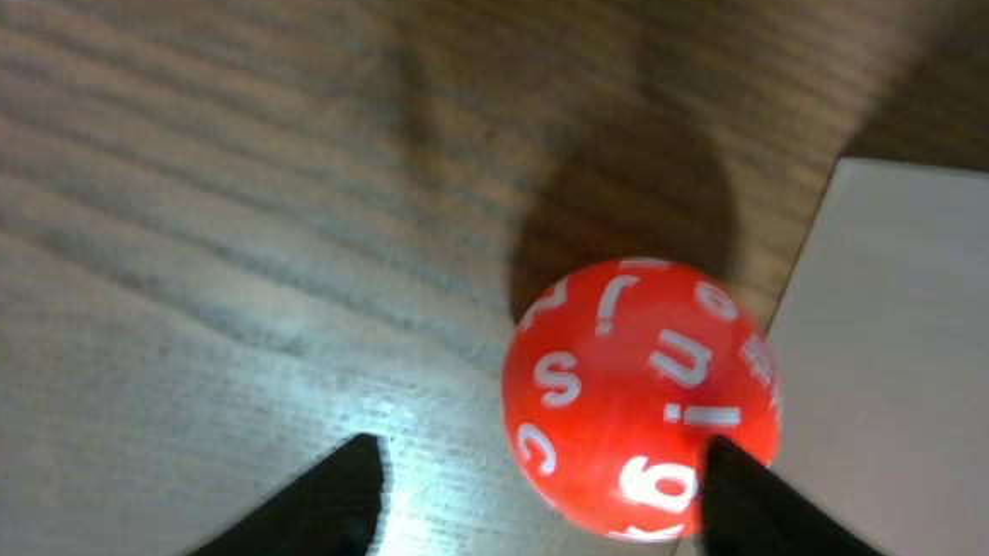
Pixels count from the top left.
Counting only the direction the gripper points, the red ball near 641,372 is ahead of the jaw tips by 13 mm.
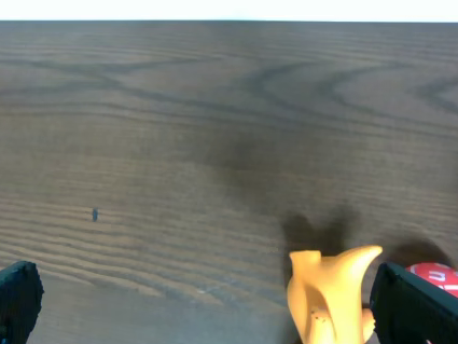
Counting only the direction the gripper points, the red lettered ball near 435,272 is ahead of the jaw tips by 135 mm.
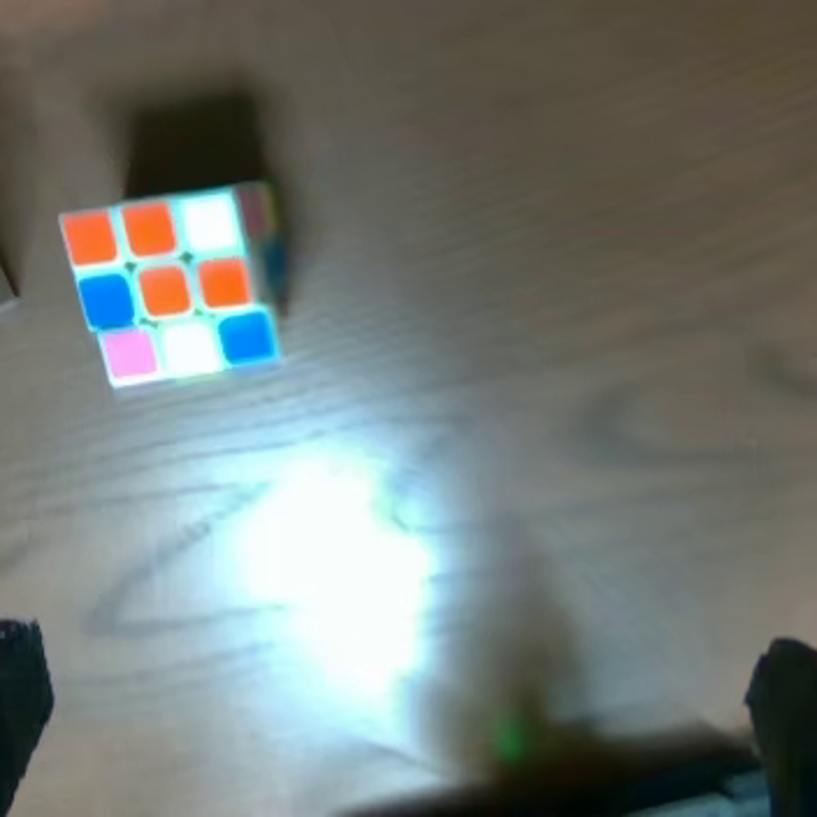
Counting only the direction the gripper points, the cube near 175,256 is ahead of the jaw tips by 157 mm.
